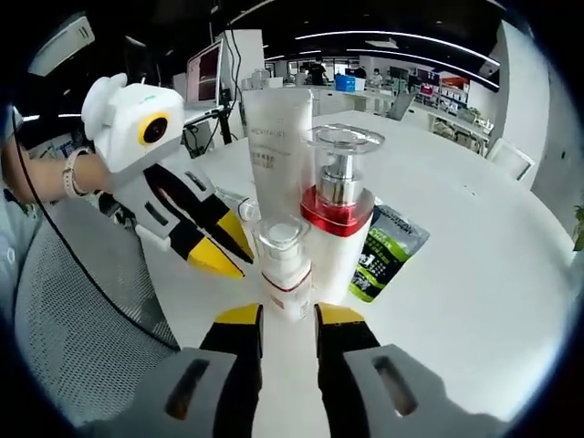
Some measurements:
the small bottle at <285, 267> distance from the pump bottle at <335, 219>: 39 millimeters
estimated depth of the small bottle at <285, 267>: 108 millimeters
the spot at pixel <313, 223> to the spot at pixel <329, 88> straight line: 3189 millimeters
viewer distance to the pump bottle at <335, 219>: 98 millimeters
the spot at pixel <332, 165> observed depth: 88 millimeters
